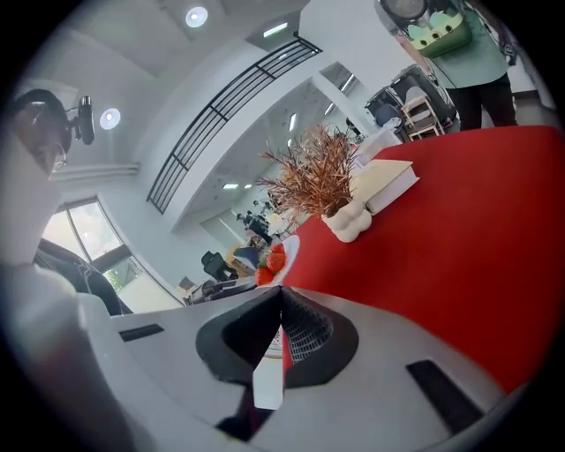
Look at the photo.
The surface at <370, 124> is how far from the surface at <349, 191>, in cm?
around 339.1 cm

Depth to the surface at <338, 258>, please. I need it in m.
around 0.279 m

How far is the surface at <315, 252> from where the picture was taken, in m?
around 0.369 m

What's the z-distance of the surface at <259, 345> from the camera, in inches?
around 2.9 in

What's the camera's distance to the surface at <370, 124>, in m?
around 2.215 m

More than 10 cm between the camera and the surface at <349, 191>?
yes

